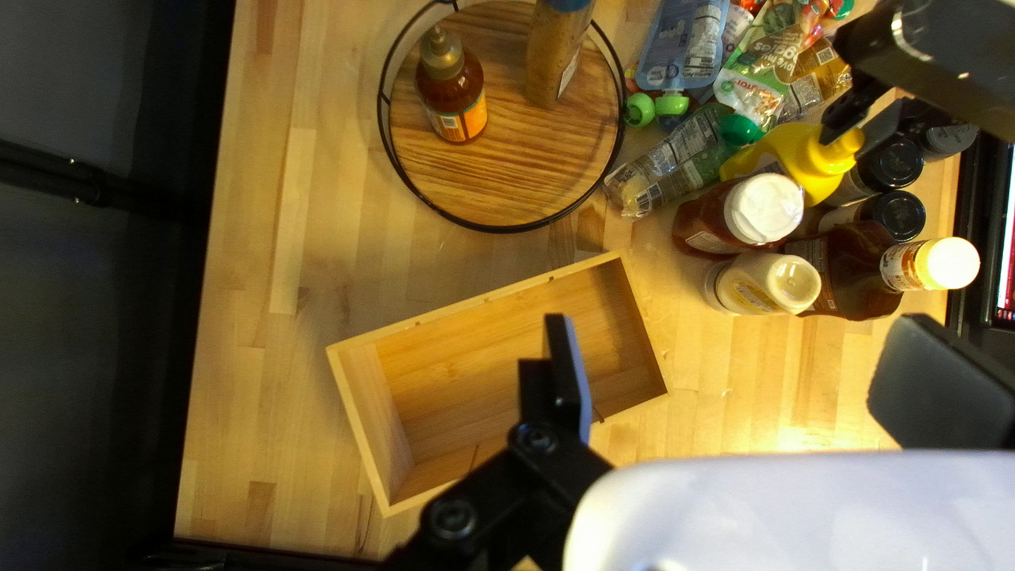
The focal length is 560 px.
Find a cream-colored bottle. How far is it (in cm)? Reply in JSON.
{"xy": [763, 284], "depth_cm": 44.0}
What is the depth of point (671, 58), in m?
0.541
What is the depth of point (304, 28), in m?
0.583
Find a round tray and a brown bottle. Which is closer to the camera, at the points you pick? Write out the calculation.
Round tray: pixel (505, 183), depth ≈ 55.1 cm
Brown bottle: pixel (449, 70), depth ≈ 41.1 cm
Depths: 41.1 < 55.1
Closer to the camera: brown bottle
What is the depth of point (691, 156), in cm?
54.7
